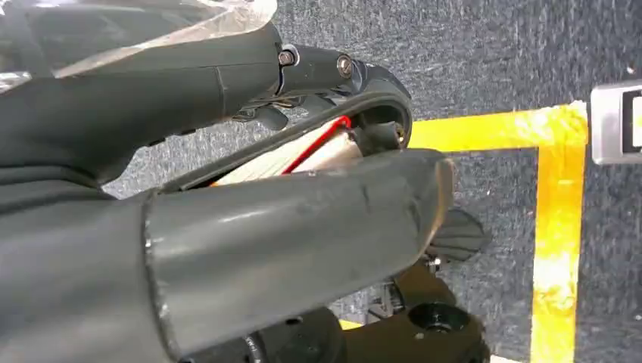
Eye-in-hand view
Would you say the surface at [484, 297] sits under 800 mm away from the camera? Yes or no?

Yes.

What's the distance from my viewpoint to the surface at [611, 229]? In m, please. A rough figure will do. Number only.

0.53

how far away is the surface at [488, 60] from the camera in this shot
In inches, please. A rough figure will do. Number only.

23

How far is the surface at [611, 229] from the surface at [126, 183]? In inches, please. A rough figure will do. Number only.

49

